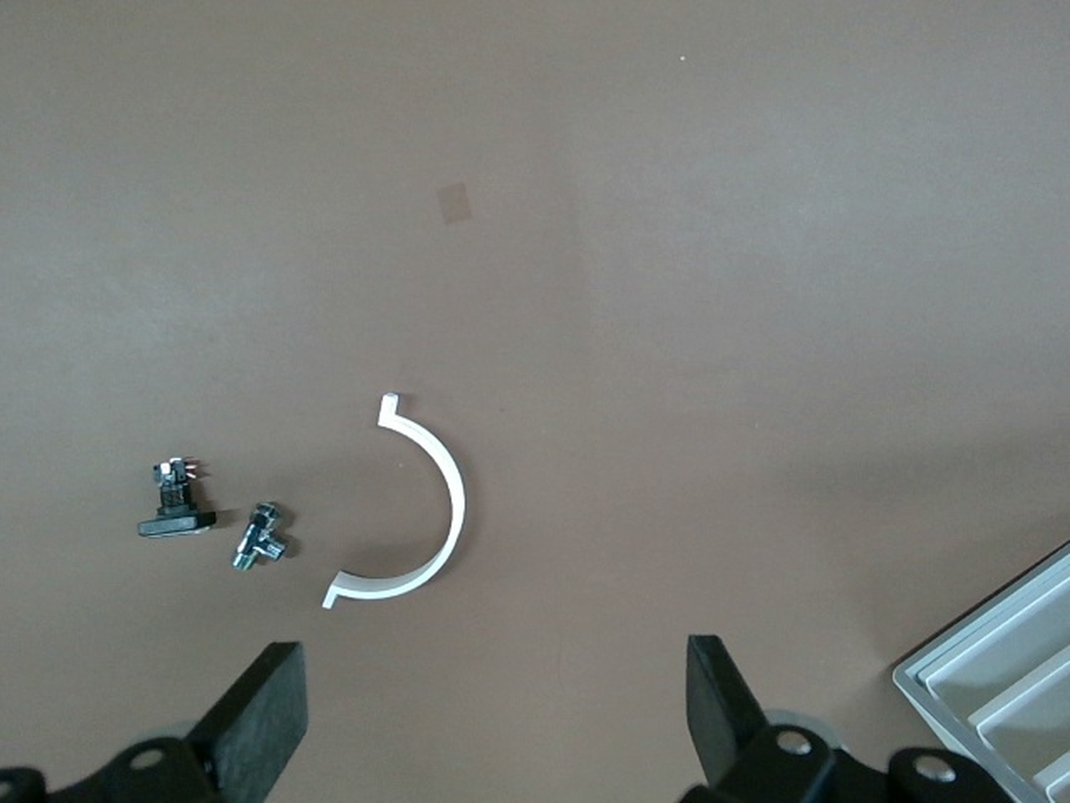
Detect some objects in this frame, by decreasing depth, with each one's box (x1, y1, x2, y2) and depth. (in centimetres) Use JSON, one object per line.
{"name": "white curved plastic part", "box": [323, 393, 465, 609], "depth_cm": 56.0}
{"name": "metal pipe fitting", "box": [232, 502, 286, 570], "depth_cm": 55.6}
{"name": "gray plastic tray", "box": [894, 544, 1070, 803], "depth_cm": 53.8}

